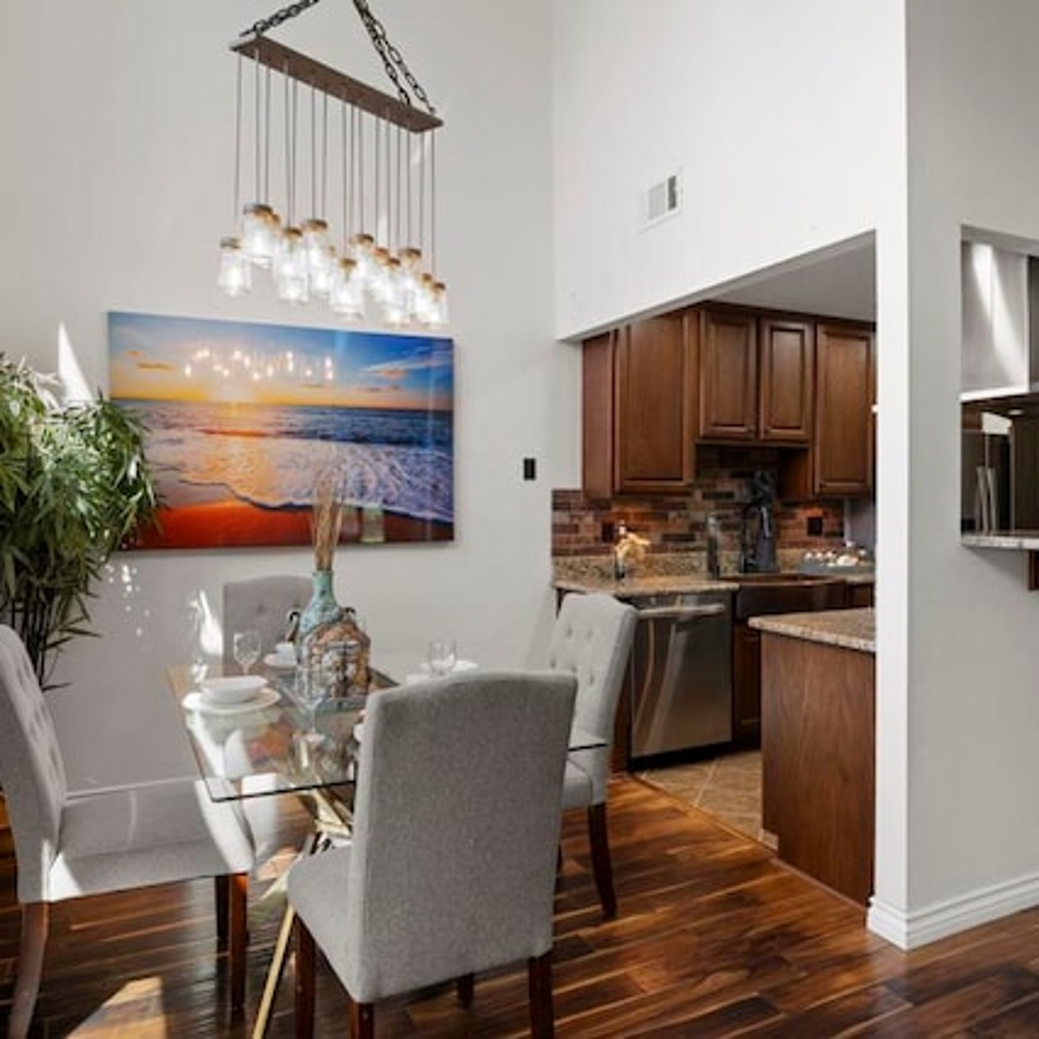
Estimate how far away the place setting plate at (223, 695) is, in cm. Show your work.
Edge pixels: (181, 700), (277, 692)
Physical span ≈ 27.0 cm
Apparent span = √((277 − 181)² + (700 − 692)²) = 96 px
Focal length ≈ 910 px
Depth = focal length × physical span ÷ apparent span = 910 × 27.0 ÷ 96 = 255.9 cm
